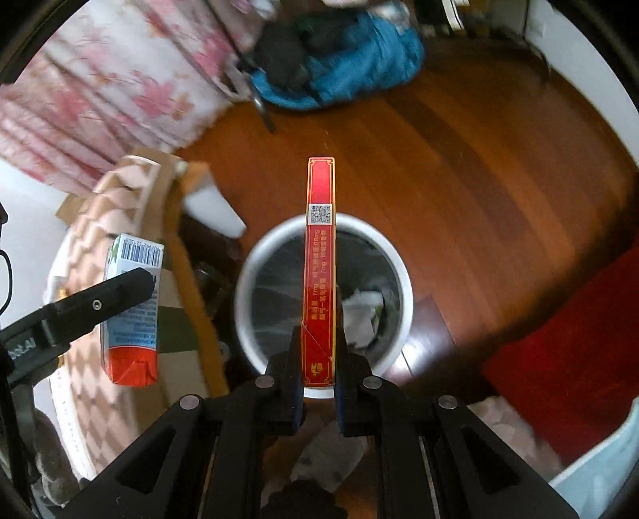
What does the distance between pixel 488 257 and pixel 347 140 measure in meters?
0.523

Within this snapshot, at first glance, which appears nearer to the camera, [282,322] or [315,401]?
[282,322]

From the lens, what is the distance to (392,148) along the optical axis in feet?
2.070

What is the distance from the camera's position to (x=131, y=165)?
1.103ft

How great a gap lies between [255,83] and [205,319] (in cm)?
75.7

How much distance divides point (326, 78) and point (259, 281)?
64.3 centimetres

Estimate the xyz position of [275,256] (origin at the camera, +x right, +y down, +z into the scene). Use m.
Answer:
(-0.064, -0.024, 0.377)

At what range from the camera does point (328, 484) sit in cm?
39.7

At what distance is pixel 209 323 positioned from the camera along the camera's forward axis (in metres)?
0.382

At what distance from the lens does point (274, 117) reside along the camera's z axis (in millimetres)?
798

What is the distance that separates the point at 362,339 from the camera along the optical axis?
48.2cm

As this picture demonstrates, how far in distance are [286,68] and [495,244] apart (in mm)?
748

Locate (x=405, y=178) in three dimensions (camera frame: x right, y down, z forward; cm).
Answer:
(23.6, -25.1, 60.2)

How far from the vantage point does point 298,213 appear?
0.669m

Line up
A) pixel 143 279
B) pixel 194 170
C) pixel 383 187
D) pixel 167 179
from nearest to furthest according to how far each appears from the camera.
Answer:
pixel 143 279
pixel 167 179
pixel 194 170
pixel 383 187

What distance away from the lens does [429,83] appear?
645 millimetres

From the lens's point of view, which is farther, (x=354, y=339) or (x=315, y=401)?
(x=315, y=401)

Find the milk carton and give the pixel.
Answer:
[131, 311]
